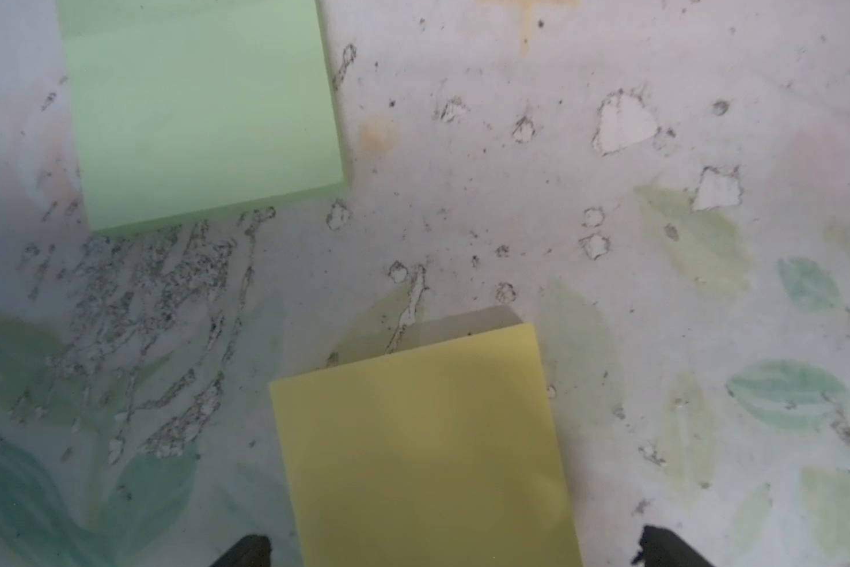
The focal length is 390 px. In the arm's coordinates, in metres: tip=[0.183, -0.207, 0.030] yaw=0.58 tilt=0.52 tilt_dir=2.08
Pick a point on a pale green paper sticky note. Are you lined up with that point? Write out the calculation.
Pale green paper sticky note: at (204, 118)
Where the gripper would land: (454, 531)
Gap right in the image ~ -0.075 m
Gap up in the image ~ 0.109 m
Image right, in the arm's axes = (cos(yaw), sin(yaw)) = (cos(0.58), sin(0.58)) = (0.836, 0.548)
Image up, in the arm's axes = (-sin(yaw), cos(yaw)) = (-0.548, 0.836)
Move = gap right * image right + gap up * image up = -0.075 * (0.836, 0.548) + 0.109 * (-0.548, 0.836) = (-0.122, 0.050) m
New position = tip + move = (0.183, -0.207) + (-0.122, 0.050) = (0.061, -0.157) m
Distance to move = sqrt((-0.122)**2 + 0.050**2) = 0.132 m
Lined up (within 0.02 m)? 0.132 >= 0.02, so no
